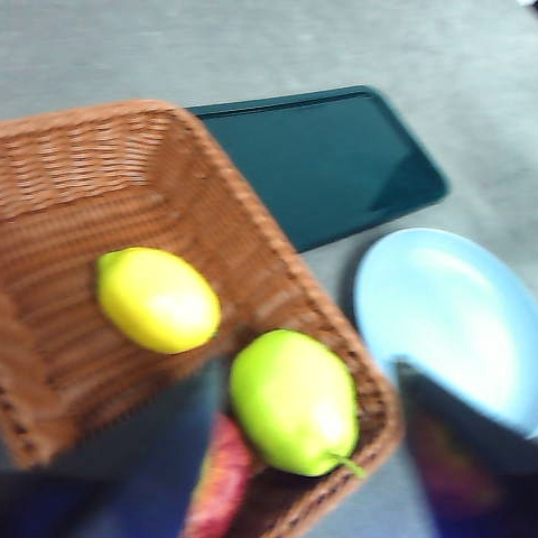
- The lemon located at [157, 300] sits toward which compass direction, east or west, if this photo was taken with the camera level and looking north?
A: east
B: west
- B
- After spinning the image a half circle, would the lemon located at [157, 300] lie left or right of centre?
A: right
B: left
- A
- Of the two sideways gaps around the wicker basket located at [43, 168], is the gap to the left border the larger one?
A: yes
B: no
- B
